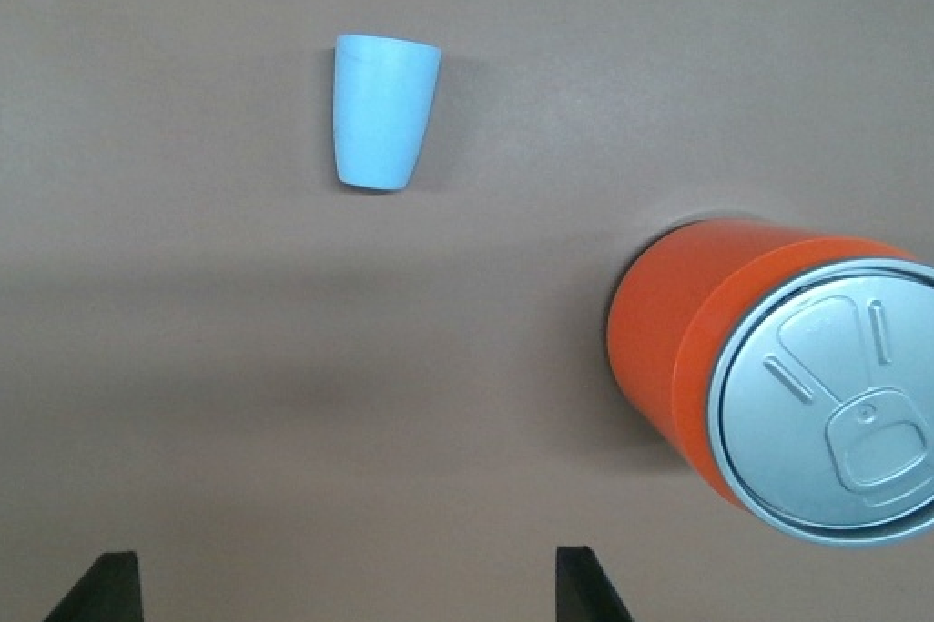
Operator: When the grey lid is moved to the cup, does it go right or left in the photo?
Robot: left
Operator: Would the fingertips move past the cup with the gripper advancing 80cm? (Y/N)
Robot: Y
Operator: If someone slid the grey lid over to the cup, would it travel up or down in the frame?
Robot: up
